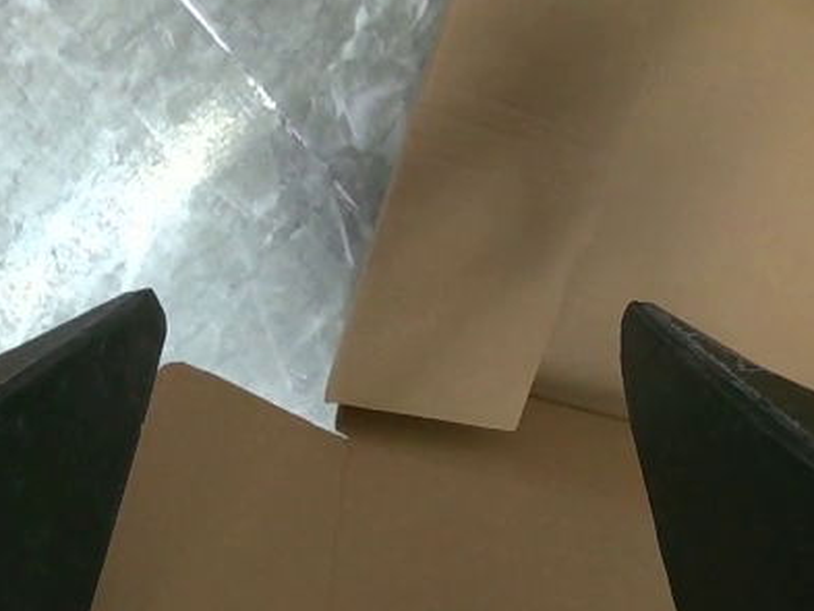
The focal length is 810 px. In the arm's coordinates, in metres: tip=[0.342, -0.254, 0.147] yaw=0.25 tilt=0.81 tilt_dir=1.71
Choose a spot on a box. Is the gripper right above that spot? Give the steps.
Box: at (667, 117)
Spot straight below the gripper: (370, 267)
Error right in the picture ≈ 0.106 m
Error up in the picture ≈ 0.044 m
Picture right, in the arm's axes = (cos(yaw), sin(yaw)) = (cos(0.25), sin(0.25)) = (0.969, 0.247)
Picture up, in the arm's axes = (-sin(yaw), cos(yaw)) = (-0.247, 0.969)
Move = error right × picture right + error up × picture up = 0.106 × (0.969, 0.247) + 0.044 × (-0.247, 0.969) = (0.092, 0.069) m
Goal = tip + move = (0.342, -0.254) + (0.092, 0.069) = (0.434, -0.185) m
Length of the move = √(0.092² + 0.069²) = 0.115 m
Lined up (within 0.02 m)? 0.115 ≥ 0.02, so no
